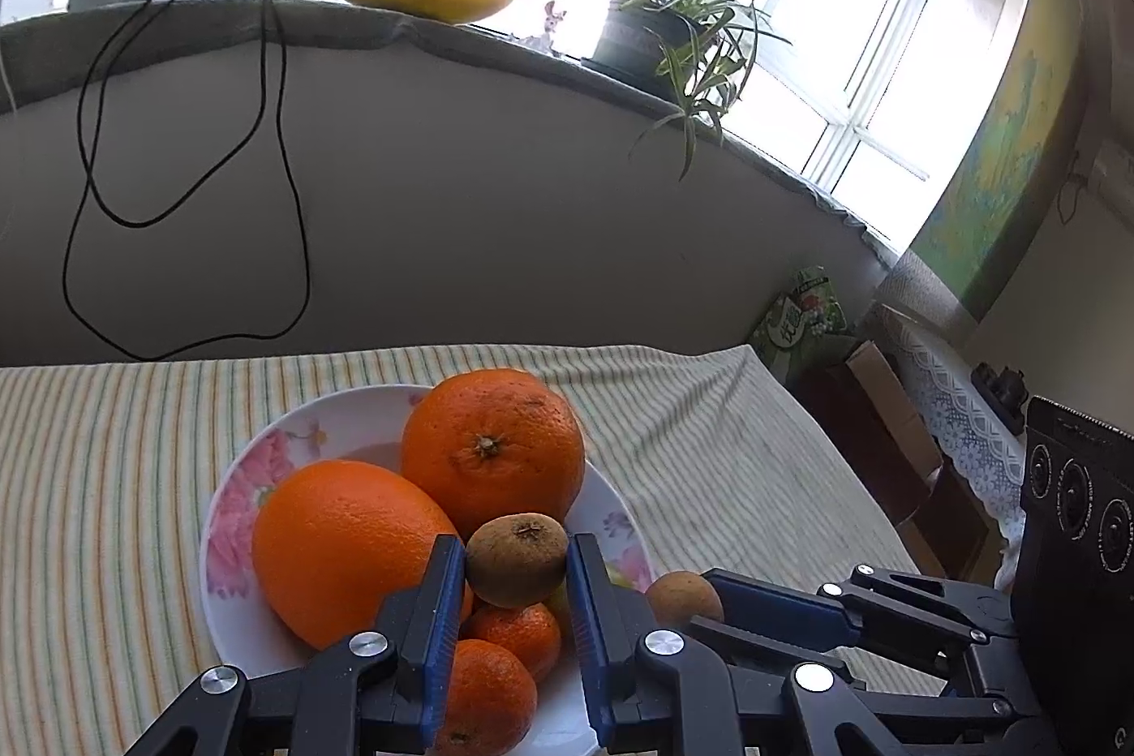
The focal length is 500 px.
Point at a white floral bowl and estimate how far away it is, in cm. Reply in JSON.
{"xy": [361, 422], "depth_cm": 21.6}
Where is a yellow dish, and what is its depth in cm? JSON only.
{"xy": [465, 5], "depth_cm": 32.4}
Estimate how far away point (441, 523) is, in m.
0.152
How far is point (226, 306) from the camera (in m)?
0.419
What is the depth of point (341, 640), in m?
0.077
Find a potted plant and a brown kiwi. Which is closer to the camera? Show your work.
Potted plant: at (680, 41), depth ~ 36.6 cm
Brown kiwi: at (514, 554), depth ~ 11.3 cm
Comparison: 11.3 < 36.6
Closer to the camera: brown kiwi
